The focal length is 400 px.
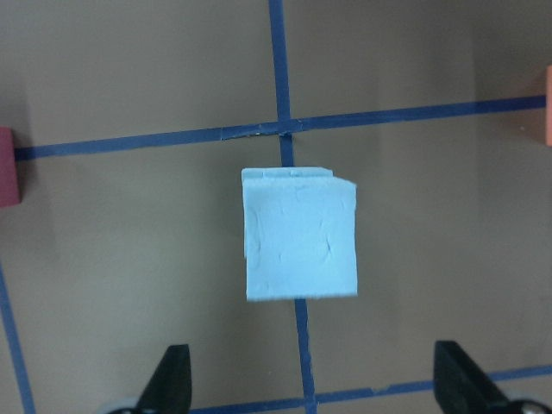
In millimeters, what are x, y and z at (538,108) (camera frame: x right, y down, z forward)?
(225, -85, 345)

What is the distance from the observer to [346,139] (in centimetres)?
34.4

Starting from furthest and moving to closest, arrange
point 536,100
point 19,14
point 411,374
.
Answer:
point 411,374 → point 536,100 → point 19,14

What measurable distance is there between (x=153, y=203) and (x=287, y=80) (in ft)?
0.51

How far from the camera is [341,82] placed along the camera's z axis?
1.104 ft

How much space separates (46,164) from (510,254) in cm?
41.9

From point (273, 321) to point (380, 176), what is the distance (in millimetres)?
164

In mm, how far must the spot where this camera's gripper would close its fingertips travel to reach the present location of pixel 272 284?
113

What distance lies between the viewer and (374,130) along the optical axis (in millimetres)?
344

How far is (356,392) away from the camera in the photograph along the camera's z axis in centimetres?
38.4

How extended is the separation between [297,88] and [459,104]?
14.0cm

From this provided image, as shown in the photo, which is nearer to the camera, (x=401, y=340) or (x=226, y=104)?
(x=226, y=104)

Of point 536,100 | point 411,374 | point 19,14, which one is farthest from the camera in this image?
point 411,374

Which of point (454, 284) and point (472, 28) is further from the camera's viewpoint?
point (454, 284)

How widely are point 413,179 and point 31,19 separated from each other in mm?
343

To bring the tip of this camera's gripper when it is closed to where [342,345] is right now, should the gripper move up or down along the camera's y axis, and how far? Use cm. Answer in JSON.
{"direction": "down", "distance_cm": 7.3}

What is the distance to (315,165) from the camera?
0.35 m

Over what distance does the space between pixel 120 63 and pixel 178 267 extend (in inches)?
7.08

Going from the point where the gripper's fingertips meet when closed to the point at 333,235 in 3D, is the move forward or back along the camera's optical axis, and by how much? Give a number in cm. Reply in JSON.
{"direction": "forward", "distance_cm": 11.1}

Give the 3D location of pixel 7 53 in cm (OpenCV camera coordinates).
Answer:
(-22.1, -12.4, 32.1)

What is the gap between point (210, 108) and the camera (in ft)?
1.10

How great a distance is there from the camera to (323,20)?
0.33m

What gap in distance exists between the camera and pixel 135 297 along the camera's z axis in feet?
1.18

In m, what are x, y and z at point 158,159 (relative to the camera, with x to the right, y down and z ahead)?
(-0.104, -0.040, 0.341)

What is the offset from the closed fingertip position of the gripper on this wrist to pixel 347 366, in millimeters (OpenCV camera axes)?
(52, 95, 219)

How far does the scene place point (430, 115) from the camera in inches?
13.51

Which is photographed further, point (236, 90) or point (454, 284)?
point (454, 284)
